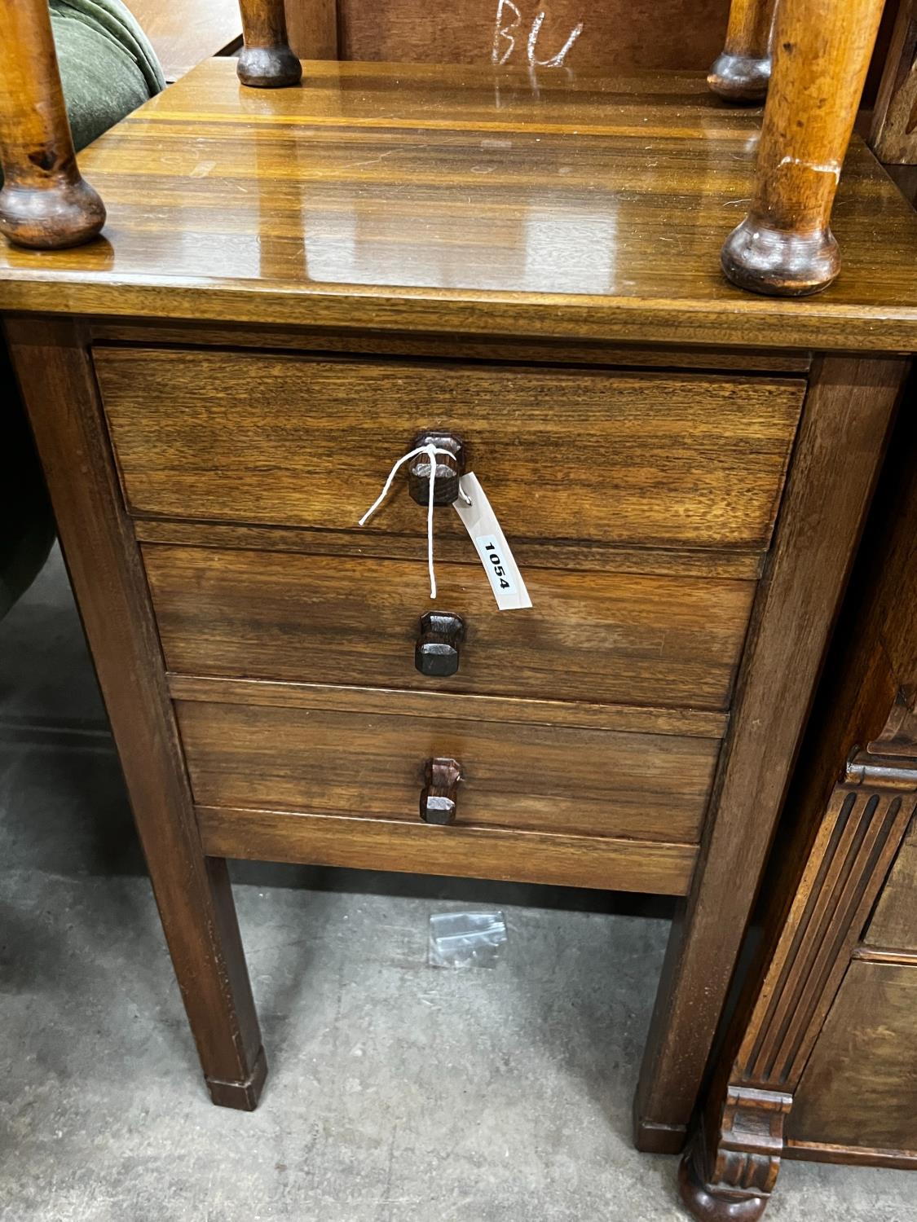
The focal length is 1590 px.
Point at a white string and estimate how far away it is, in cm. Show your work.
Position in the image: (429, 503)
Endpoints: (416, 449), (432, 598)
Size in pixels = √((432 − 416)² + (598 − 449)²) = 150 px
Physical size ≈ 8.4 cm
Distance from the camera = focal length × physical size ÷ size in pixels = 1590 × 8.4 ÷ 150 = 89.0 cm
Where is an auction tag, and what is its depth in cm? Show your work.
Position in the image: (491, 545)
Endpoints: (462, 476), (518, 608)
Size in pixels = √((518 − 462)² + (608 − 476)²) = 143 px
Physical size ≈ 8.5 cm
Distance from the camera = focal length × physical size ÷ size in pixels = 1590 × 8.5 ÷ 143 = 94.5 cm
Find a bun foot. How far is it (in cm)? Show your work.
Position in the image: (779, 259)
Endpoints: (723, 253), (839, 266)
Size in pixels = √((839 − 723)² + (266 − 253)²) = 117 px
Physical size ≈ 6.1 cm
Distance from the camera = focal length × physical size ÷ size in pixels = 1590 × 6.1 ÷ 117 = 82.9 cm
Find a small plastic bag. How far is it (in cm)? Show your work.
Position in the image: (466, 940)
Endpoints: (430, 943), (505, 934)
Size in pixels = √((505 − 430)² + (943 − 934)²) = 76 px
Physical size ≈ 7.1 cm
Distance from the camera = focal length × physical size ÷ size in pixels = 1590 × 7.1 ÷ 76 = 148.5 cm
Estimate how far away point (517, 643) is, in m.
0.987
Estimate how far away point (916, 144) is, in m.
1.071
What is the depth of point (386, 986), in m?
1.455
